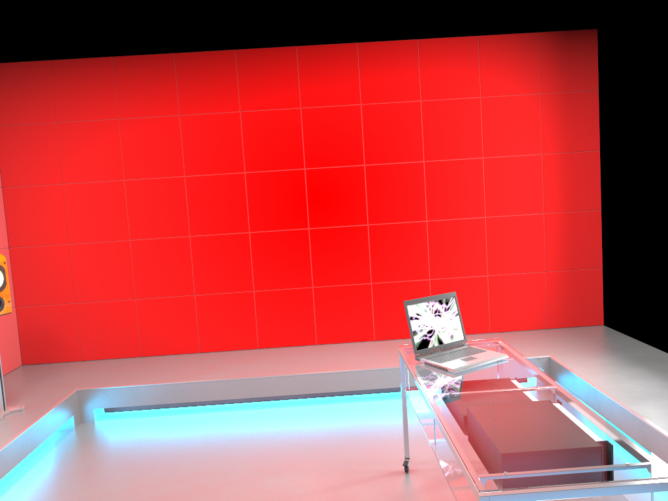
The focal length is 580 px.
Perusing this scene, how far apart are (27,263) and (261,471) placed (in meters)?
2.91

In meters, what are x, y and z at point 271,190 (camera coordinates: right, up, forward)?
(-0.52, 0.50, 4.83)

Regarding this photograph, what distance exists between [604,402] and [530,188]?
80.9 inches

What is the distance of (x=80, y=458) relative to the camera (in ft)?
11.7

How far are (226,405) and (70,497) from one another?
1400 mm

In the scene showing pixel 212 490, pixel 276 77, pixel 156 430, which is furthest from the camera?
pixel 276 77

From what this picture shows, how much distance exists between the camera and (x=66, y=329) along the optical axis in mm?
4885

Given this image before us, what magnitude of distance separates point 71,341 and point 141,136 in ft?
6.00

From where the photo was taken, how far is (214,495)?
3.00 m

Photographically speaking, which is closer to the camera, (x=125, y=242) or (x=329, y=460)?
(x=329, y=460)

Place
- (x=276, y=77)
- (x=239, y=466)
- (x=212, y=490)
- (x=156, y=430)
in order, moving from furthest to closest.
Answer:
(x=276, y=77) → (x=156, y=430) → (x=239, y=466) → (x=212, y=490)

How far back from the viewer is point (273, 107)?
4.77 metres

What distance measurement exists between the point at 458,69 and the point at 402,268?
67.5 inches

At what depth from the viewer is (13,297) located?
4829 mm

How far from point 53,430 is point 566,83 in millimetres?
4664

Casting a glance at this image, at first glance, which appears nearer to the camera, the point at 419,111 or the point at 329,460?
the point at 329,460

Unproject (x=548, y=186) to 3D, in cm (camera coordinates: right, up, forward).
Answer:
(181, 54, 489)

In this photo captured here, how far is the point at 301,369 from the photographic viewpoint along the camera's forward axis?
14.0 feet

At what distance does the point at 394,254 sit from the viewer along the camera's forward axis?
193 inches

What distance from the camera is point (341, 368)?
13.8ft

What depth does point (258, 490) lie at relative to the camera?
9.89 feet

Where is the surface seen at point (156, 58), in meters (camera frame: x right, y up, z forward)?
(-1.44, 1.56, 4.71)

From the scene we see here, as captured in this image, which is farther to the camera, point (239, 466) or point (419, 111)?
point (419, 111)
